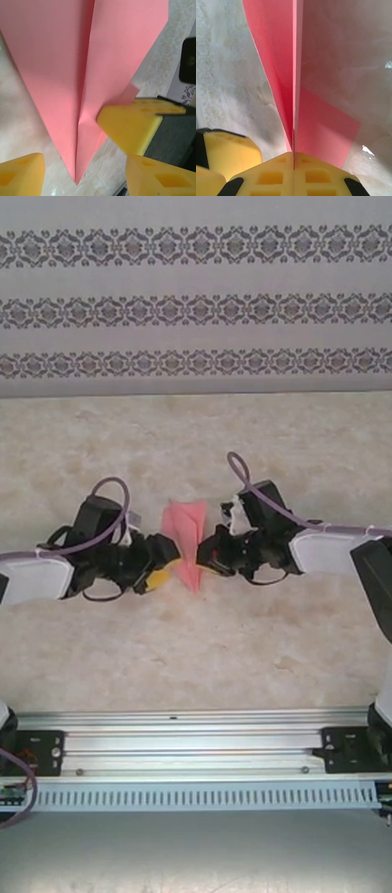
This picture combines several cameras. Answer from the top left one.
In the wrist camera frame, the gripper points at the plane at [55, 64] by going up.
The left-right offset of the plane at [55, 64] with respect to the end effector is 1.9 cm left.
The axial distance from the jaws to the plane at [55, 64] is 4.1 cm.
